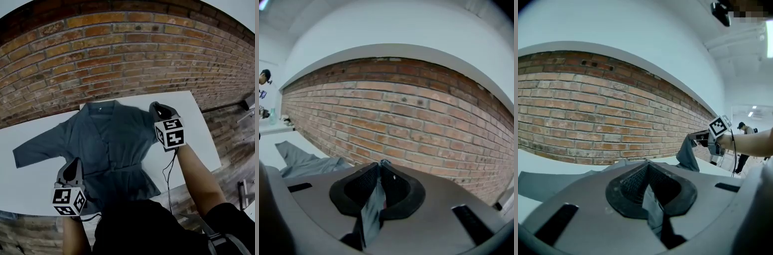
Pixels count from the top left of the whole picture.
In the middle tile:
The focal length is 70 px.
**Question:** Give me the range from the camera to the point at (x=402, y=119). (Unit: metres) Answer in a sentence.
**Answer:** The point at (x=402, y=119) appears at a camera distance of 0.395 m.

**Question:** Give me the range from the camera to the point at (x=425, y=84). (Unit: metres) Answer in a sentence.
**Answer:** The point at (x=425, y=84) appears at a camera distance of 0.355 m.

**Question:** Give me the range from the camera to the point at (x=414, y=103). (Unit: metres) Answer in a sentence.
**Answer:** The point at (x=414, y=103) appears at a camera distance of 0.376 m.

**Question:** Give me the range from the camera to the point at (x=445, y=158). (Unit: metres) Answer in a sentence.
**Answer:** The point at (x=445, y=158) appears at a camera distance of 0.370 m.

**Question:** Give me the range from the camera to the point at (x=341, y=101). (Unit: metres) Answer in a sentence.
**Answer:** The point at (x=341, y=101) appears at a camera distance of 0.446 m.

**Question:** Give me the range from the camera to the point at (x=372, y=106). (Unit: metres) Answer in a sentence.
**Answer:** The point at (x=372, y=106) appears at a camera distance of 0.415 m.

